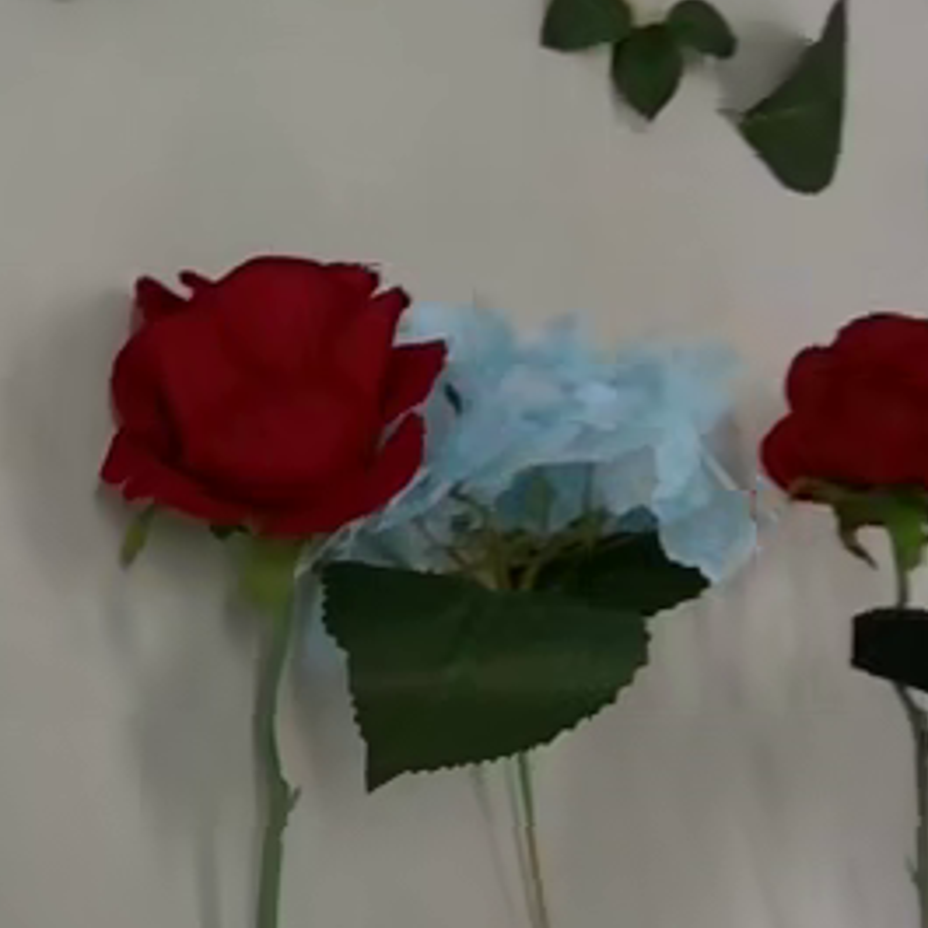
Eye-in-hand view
Which way would a fan aimed from the hydrangea located at (555, 425) at the red flower located at (264, 393) push the air, left or right as seen by the camera?

left

Suppose a light puff of air blows the red flower located at (264, 393) slightly toward the camera's right. Do the red flower located at (264, 393) and the hydrangea located at (555, 425) end up further apart or closer together?

closer together

If you swept your eyes up from the bottom edge of the picture, which of the green leaf located at (421, 674) or the hydrangea located at (555, 425) would you come to first?

the green leaf

